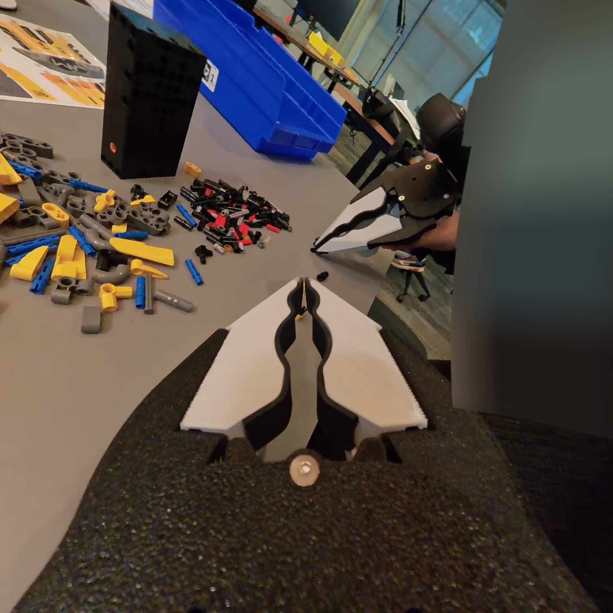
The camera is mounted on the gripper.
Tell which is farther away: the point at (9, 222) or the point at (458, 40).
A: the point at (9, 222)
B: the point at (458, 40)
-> B
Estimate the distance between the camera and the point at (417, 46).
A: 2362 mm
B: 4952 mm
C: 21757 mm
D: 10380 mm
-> B
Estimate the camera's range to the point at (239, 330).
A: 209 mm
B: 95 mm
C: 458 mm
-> B
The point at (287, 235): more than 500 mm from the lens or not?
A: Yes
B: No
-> B
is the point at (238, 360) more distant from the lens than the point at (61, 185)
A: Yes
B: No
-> B
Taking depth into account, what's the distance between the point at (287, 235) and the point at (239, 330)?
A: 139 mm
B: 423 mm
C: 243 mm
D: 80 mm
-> C
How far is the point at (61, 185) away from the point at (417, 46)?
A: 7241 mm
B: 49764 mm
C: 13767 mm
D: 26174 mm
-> A
